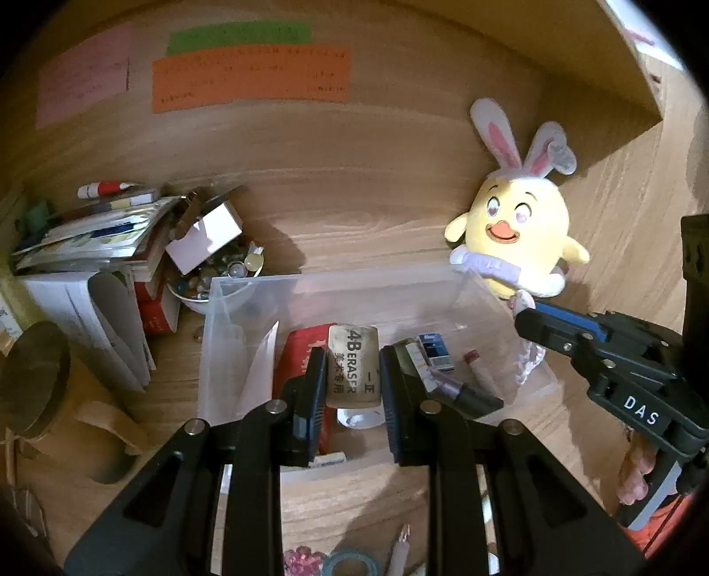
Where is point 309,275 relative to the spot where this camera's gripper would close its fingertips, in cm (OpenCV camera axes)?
(-3.8, -4.4, 10.0)

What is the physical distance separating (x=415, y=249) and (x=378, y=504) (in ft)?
1.157

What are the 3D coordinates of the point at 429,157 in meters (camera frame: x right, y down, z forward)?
(0.099, -0.171, 0.323)

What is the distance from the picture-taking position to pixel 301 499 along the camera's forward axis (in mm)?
154

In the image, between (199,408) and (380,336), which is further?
(380,336)

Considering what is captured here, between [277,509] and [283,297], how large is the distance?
201 mm

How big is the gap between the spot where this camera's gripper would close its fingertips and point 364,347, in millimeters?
11

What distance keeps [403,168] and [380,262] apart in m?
0.146

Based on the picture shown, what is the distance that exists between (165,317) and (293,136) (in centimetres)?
22.7

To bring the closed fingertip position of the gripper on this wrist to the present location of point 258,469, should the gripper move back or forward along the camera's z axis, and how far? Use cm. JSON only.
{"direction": "back", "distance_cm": 7.9}

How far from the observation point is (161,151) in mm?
206

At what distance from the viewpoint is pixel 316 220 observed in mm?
333

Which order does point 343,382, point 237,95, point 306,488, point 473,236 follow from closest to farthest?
1. point 343,382
2. point 306,488
3. point 237,95
4. point 473,236

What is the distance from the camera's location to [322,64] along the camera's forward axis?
0.208 meters

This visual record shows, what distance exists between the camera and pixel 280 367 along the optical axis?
0.228 m

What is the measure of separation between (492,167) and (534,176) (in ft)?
0.296

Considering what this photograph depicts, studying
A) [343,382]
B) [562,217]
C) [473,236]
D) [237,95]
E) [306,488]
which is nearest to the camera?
[343,382]

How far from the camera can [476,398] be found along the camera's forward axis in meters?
0.206

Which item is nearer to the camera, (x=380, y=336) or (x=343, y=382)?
(x=343, y=382)

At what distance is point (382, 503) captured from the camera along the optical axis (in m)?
0.157

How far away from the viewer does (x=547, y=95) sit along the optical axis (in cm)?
27.0

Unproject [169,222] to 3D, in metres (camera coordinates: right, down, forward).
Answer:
(-0.187, -0.065, 0.223)

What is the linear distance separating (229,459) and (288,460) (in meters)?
0.020

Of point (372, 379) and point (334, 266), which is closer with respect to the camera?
point (372, 379)

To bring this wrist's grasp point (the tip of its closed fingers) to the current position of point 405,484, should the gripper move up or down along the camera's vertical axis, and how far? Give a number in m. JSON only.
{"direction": "down", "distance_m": 0.121}

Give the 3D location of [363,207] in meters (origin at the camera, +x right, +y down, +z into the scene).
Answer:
(0.011, -0.103, 0.343)

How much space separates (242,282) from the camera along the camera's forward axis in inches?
8.43
